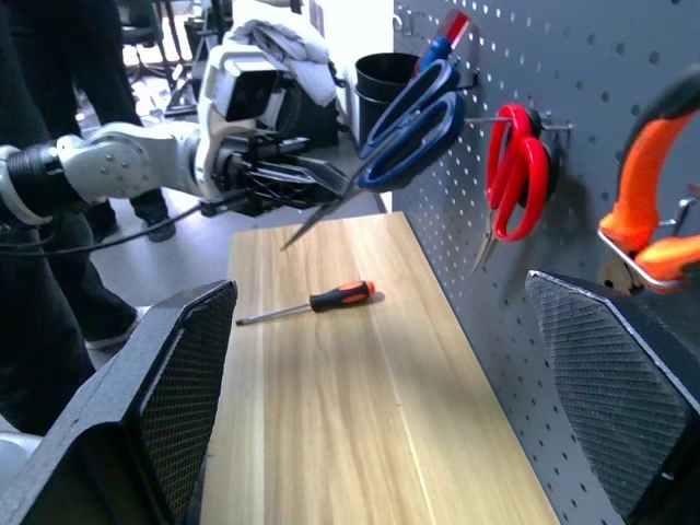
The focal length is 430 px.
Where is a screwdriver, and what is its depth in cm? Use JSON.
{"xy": [353, 292], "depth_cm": 54.7}
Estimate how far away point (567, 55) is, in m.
0.25
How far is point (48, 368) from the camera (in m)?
0.83
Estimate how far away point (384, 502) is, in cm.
35.4
